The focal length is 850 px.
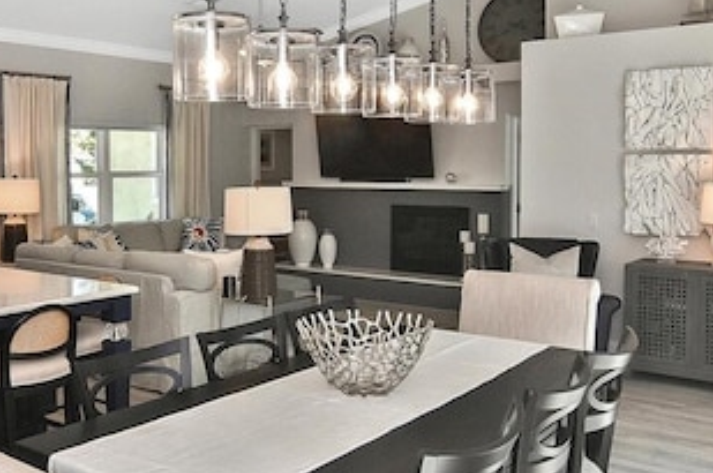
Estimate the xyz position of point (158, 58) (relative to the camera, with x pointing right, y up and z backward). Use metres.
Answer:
(-2.18, 1.95, -9.01)

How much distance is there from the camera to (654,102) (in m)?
6.36

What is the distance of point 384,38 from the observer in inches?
357

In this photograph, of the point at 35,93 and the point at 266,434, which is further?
the point at 35,93

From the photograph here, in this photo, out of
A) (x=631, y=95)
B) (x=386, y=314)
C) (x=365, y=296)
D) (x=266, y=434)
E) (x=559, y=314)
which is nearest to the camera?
(x=266, y=434)

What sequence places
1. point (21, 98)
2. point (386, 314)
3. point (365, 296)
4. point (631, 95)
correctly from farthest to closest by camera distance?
point (365, 296)
point (21, 98)
point (631, 95)
point (386, 314)

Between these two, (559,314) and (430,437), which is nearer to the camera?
(430,437)

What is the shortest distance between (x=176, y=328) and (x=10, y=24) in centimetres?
384

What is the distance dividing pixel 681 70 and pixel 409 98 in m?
3.48

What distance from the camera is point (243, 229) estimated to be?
5.49 m

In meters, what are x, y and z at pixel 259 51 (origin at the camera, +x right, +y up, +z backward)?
(-0.32, 0.61, -2.74)

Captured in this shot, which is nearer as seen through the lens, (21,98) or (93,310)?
(93,310)

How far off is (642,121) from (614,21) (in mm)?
950

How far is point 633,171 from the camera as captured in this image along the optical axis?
6474 millimetres

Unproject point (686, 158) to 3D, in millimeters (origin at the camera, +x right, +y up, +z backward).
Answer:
(2316, 569, -6301)

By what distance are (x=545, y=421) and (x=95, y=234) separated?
19.3ft

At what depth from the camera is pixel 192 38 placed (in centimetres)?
249

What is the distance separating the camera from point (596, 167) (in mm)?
6688

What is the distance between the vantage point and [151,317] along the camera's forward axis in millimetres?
5495

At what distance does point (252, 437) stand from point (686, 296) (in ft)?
14.7

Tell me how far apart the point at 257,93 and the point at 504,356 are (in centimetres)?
140

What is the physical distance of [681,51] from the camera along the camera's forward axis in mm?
6277

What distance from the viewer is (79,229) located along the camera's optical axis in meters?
7.57
